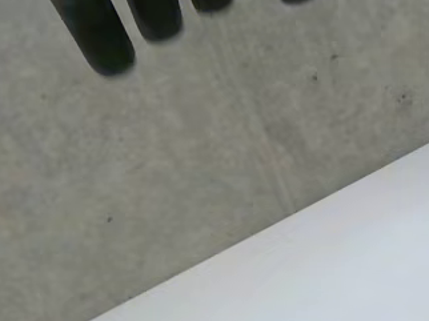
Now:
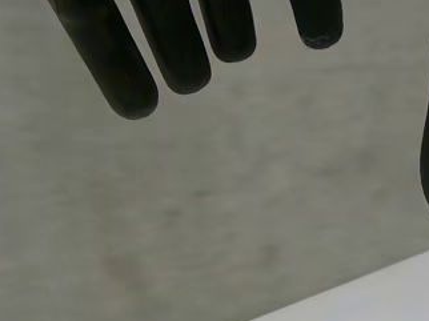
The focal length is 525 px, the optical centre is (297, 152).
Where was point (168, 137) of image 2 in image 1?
[296, 11]
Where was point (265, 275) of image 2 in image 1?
[402, 120]
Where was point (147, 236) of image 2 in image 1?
[295, 101]
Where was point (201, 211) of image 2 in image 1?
[337, 72]
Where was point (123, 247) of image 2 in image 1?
[277, 113]
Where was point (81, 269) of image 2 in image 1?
[249, 136]
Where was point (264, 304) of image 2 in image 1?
[405, 145]
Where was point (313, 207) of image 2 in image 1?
out of view
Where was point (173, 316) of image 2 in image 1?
[329, 164]
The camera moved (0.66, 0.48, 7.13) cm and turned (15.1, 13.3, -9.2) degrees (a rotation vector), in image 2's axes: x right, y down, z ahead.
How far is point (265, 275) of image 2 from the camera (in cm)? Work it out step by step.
Match in image 1: (402, 120)
Lens distortion: small
Without the rotation = (402, 120) rotated by (-15.1, -13.3, 9.2) degrees = (272, 267)
Shift in y = 267 - 275 = -8 px, too small to triangulate
Estimated depth: about 67.5 cm
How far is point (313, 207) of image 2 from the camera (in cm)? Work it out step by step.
Match in image 1: out of view, so can't triangulate
Estimated depth: about 72.2 cm
